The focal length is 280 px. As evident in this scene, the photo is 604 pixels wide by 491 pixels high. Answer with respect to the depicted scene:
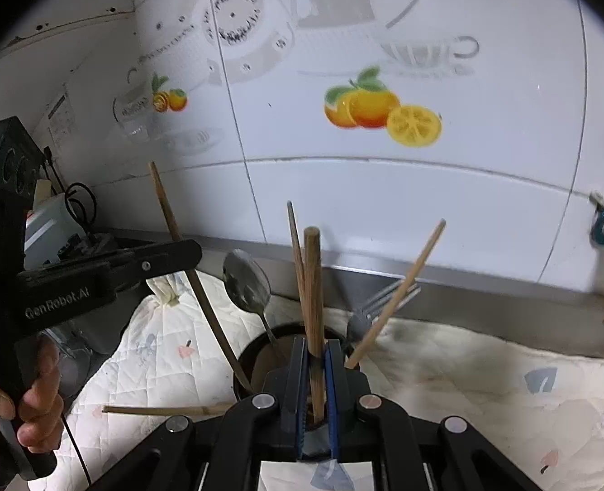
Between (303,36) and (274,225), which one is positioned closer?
(303,36)

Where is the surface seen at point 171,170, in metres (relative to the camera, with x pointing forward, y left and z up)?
(0.351, 0.183, 0.108)

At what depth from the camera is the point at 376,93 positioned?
0.655 feet

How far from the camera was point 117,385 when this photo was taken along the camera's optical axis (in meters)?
0.318

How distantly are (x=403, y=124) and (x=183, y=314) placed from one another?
41.9 cm

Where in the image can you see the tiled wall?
(402, 186)

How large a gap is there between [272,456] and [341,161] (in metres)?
0.239

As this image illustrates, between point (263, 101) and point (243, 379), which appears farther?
point (263, 101)

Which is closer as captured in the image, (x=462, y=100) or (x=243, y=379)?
(x=462, y=100)

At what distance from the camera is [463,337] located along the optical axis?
0.850 feet

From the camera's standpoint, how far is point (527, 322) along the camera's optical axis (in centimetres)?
22.1

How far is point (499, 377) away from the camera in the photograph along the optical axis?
22.6 centimetres

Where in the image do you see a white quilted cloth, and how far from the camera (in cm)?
(493,394), 22.5 cm

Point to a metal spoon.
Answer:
(246, 283)

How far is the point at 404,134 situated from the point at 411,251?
12.3 cm

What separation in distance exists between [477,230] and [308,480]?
300 mm

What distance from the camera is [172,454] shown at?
0.051 m

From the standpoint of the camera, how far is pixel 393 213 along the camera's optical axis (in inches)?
10.23

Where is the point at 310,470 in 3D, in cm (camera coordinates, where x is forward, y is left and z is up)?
(21.2, -0.6, -22.5)

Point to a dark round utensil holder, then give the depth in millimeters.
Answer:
(267, 358), 243 millimeters

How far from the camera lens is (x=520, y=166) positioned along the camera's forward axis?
17.5cm
